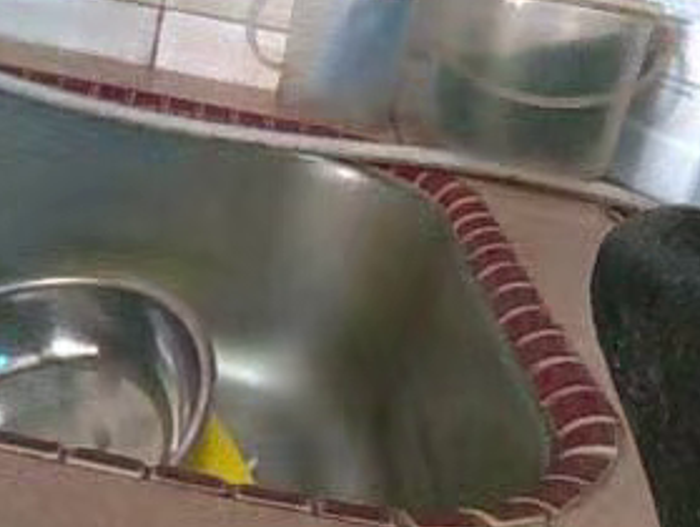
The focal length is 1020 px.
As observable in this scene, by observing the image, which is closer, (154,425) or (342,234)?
(154,425)

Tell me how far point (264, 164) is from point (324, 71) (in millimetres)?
63

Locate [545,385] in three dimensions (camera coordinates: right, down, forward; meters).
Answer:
(0.061, 0.038, 0.343)

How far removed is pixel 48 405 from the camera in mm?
365

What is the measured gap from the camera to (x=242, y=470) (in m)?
0.340

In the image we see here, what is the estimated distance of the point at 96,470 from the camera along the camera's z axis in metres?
0.223

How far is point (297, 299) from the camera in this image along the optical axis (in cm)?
55.2

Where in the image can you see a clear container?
(535,76)

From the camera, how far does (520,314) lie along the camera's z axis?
1.267 ft

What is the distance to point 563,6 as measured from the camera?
49.6cm

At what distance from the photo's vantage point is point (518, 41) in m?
0.500

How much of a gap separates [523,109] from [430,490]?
7.61 inches

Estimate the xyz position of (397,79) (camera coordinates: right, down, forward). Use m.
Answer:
(0.025, -0.100, 0.553)

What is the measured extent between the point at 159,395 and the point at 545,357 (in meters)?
0.131

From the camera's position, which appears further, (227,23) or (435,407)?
(227,23)

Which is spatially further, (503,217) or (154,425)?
(503,217)

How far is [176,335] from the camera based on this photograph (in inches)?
14.02
